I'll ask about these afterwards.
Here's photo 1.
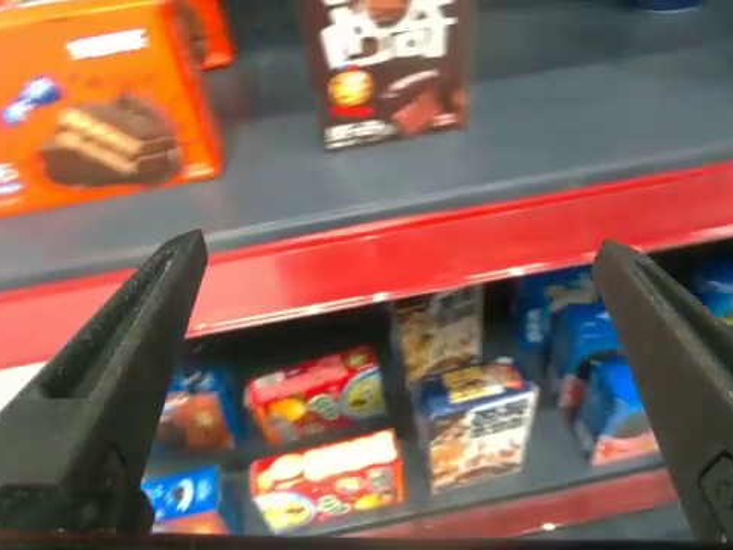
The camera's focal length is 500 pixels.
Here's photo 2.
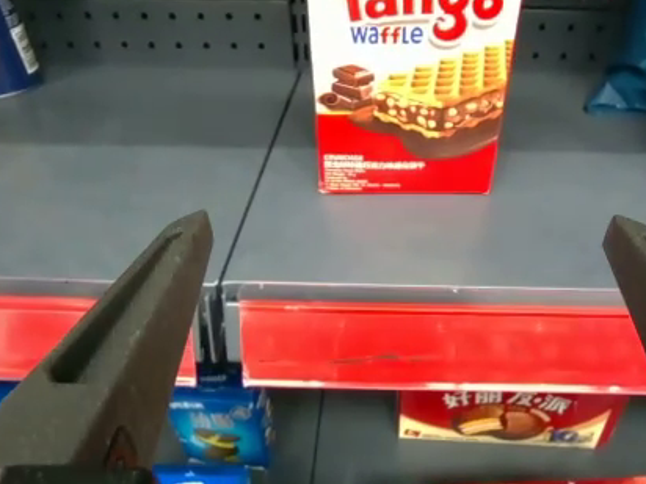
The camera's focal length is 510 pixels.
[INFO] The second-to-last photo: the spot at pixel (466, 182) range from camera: 0.273 m
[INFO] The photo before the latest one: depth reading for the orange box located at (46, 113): 0.260 m
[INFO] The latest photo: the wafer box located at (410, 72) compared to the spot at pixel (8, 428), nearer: The spot at pixel (8, 428)
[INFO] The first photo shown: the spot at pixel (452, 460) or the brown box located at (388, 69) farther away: The spot at pixel (452, 460)
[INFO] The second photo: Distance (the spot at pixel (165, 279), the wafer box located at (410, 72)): 0.206 m
